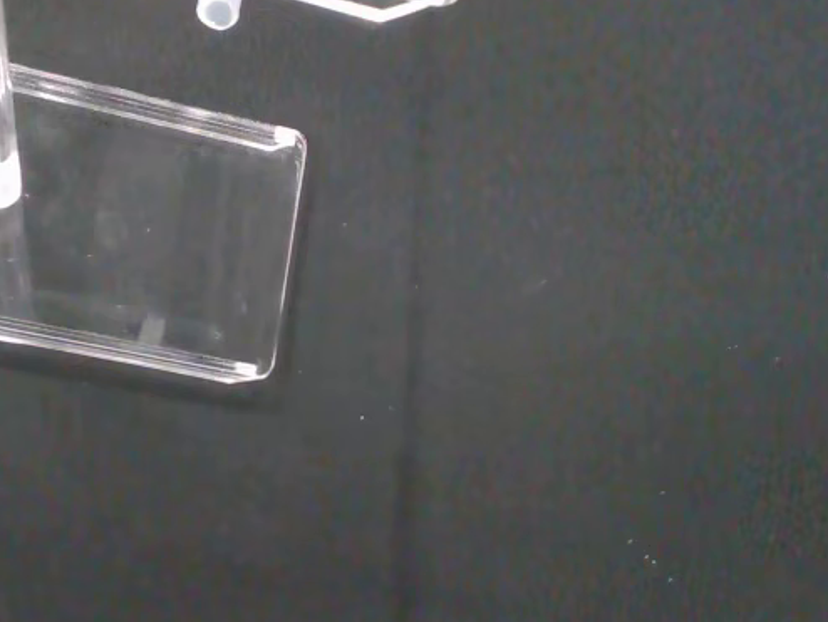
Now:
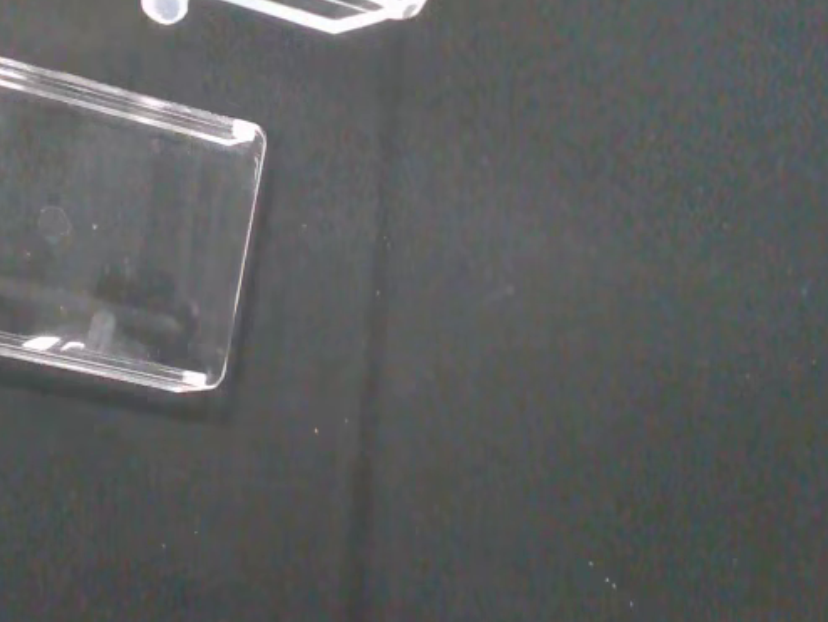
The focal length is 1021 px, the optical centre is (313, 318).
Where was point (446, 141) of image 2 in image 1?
[477, 142]
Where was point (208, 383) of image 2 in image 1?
[259, 373]
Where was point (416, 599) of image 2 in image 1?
[462, 576]
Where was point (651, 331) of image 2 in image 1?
[681, 318]
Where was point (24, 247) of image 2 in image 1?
[82, 251]
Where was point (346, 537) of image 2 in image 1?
[392, 518]
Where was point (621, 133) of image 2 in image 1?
[646, 129]
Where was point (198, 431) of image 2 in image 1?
[250, 420]
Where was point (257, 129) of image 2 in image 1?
[297, 135]
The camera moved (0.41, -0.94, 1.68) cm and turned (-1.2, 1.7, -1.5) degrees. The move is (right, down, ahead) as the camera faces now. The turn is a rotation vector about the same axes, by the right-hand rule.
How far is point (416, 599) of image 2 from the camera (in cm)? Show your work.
Same point in image 1: (462, 576)
Lens distortion: small
Corrected for the turn = (462, 576) rotated by (1.2, -1.7, 1.5) degrees = (424, 556)
Disparity in y = 556 − 599 = -43 px
Pixels from centre = 556 − 318 = 238 px
Depth = (focal length × move down − pixels from centre × move ahead) / disparity = (1021 × (-0.94) − 238 × 1.68) / (-43) = (-959.74 − 399.84) / (-43) = -1359.58 / (-43) = 31.6 cm
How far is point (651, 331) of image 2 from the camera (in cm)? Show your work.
Same point in image 1: (681, 318)
Lens distortion: small
Corrected for the turn = (681, 318) rotated by (1.2, -1.7, 1.5) degrees = (647, 306)
Disparity in y = 306 − 331 = -25 px
Pixels from centre = 306 − 318 = -12 px
Depth = (focal length × move down − pixels from centre × move ahead) / disparity = (1021 × (-0.94) − (-12) × 1.68) / (-25) = (-959.74 − (-20.16)) / (-25) = -939.58 / (-25) = 37.6 cm
